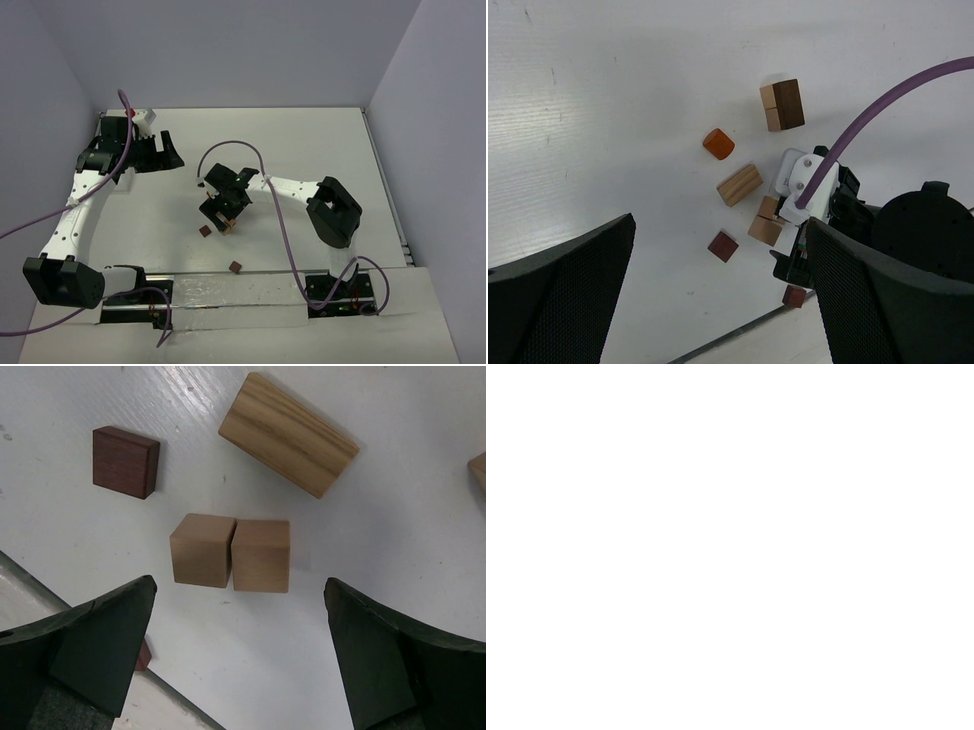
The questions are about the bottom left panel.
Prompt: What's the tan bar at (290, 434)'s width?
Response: 0.031 meters

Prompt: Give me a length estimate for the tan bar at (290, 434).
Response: 0.059 meters

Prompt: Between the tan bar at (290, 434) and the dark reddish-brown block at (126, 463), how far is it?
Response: 0.084 meters

